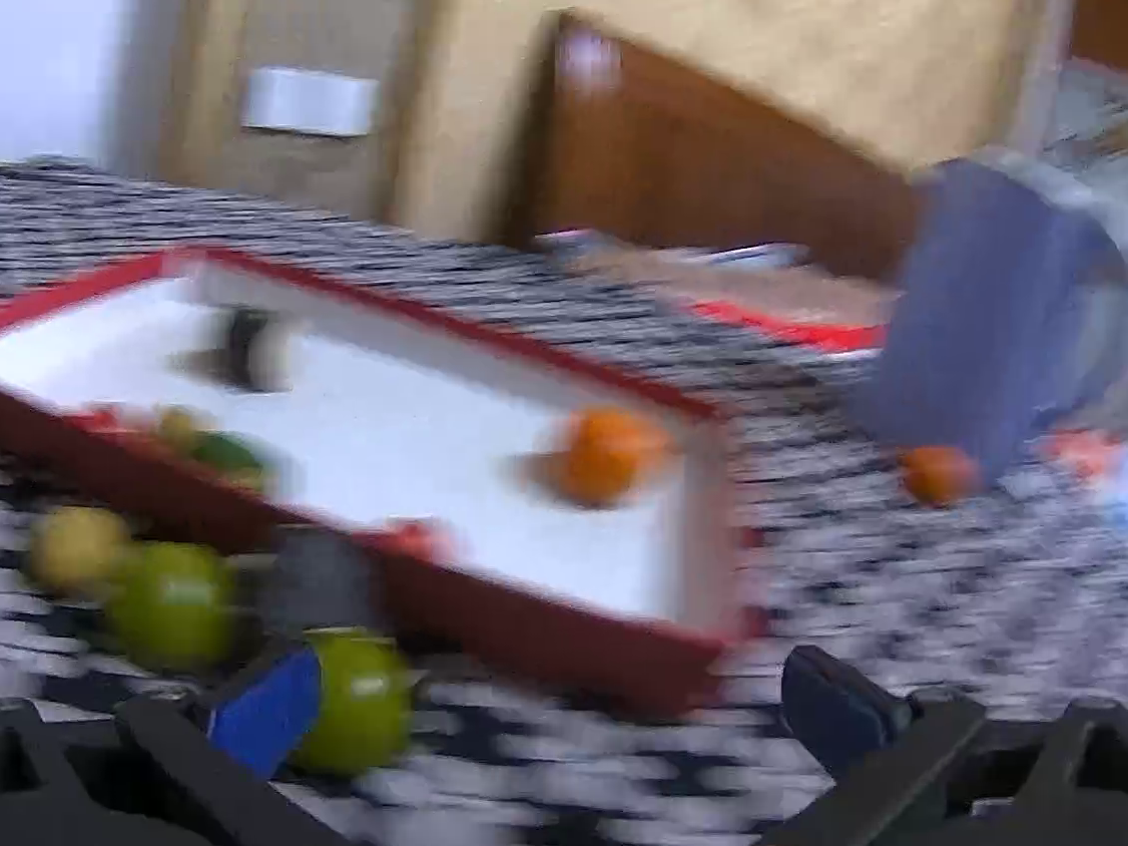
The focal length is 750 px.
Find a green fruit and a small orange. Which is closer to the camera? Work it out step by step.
Green fruit: at (171, 615), depth ≈ 17.3 cm
Small orange: at (611, 453), depth ≈ 30.0 cm
Depths: 17.3 < 30.0
Closer to the camera: green fruit
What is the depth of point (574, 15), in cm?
116.8
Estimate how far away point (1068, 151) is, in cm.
268.5
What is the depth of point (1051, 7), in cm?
215.7
